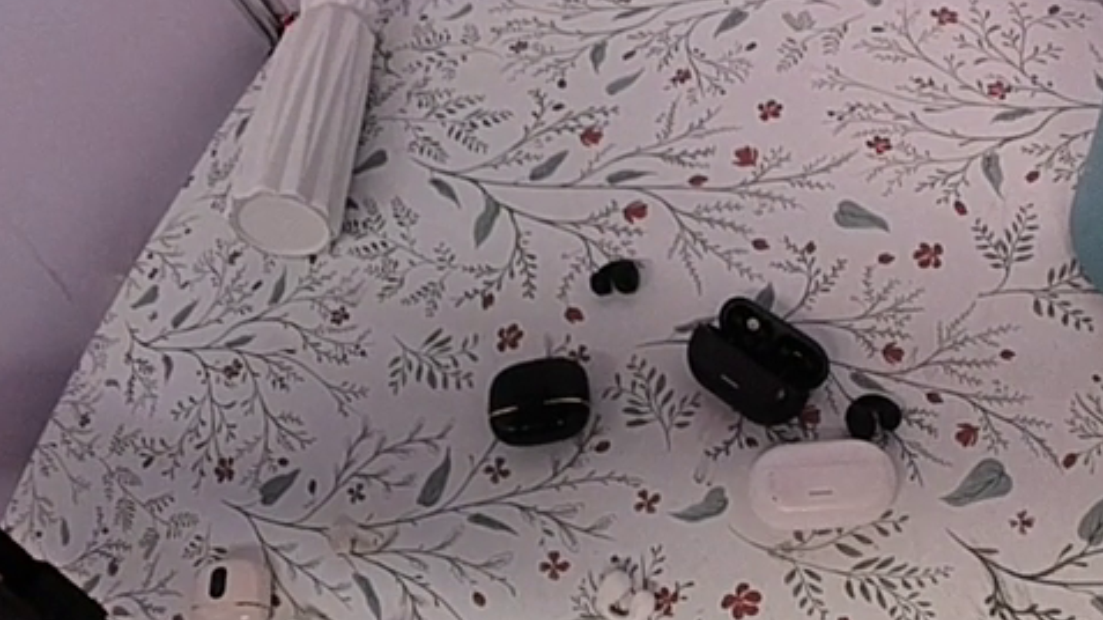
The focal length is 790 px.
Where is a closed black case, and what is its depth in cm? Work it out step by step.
Pixel: (539, 401)
Endpoints: (488, 406), (589, 396)
Span in the image = sqrt((589 - 488)^2 + (406 - 396)^2) = 101 px
Actual span: about 5.3 cm
Distance = focal length * actual span / span in the image = 790 * 5.3 / 101 = 41.5 cm
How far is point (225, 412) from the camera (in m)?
0.506
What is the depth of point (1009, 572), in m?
0.286
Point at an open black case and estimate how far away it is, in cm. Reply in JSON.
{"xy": [757, 359], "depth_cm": 36.3}
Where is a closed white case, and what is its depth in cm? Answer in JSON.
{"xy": [819, 486], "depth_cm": 31.8}
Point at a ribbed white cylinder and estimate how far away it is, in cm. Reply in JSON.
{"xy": [313, 123], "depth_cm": 52.1}
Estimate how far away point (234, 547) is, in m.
0.446
